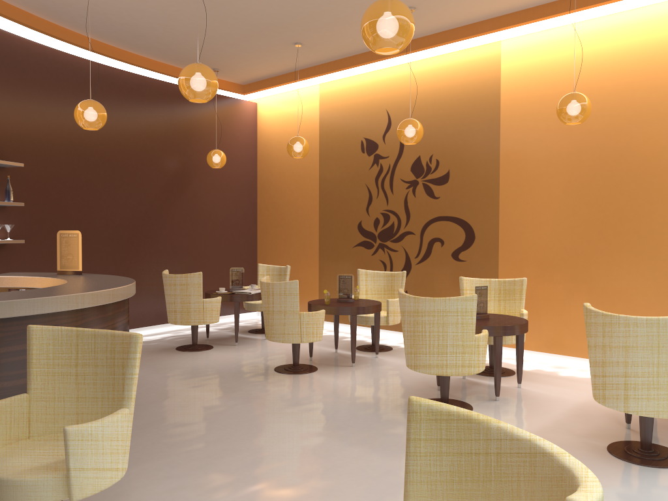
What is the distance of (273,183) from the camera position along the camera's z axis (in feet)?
32.7

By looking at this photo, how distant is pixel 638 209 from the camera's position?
6.11 meters

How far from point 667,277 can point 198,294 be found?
17.2ft

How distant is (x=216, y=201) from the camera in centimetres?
960

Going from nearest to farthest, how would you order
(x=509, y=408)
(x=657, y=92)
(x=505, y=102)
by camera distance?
1. (x=509, y=408)
2. (x=657, y=92)
3. (x=505, y=102)

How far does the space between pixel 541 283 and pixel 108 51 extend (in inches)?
248

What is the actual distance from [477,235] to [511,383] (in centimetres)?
219

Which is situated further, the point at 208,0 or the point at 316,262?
the point at 316,262

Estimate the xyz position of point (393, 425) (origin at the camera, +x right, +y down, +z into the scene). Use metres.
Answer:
(0.47, 1.36, 4.52)

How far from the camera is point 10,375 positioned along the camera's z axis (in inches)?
134

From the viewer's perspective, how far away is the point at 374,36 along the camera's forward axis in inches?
122

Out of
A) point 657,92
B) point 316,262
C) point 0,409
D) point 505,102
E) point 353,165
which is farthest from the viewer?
point 316,262

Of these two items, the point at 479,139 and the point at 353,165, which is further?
the point at 353,165

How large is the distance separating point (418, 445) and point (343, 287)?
5.26 m

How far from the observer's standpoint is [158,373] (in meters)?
6.16

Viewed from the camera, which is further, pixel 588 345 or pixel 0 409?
pixel 588 345

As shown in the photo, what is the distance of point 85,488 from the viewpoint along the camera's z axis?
8.15 ft

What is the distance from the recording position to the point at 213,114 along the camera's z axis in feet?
31.3

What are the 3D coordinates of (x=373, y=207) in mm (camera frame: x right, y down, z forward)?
(580, -638, 8503)

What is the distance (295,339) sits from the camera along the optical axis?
19.7 feet

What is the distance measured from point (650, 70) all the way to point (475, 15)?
76.9 inches

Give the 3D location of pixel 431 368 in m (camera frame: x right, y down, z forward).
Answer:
(0.79, 0.95, 4.69)

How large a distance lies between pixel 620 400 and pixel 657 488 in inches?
21.5
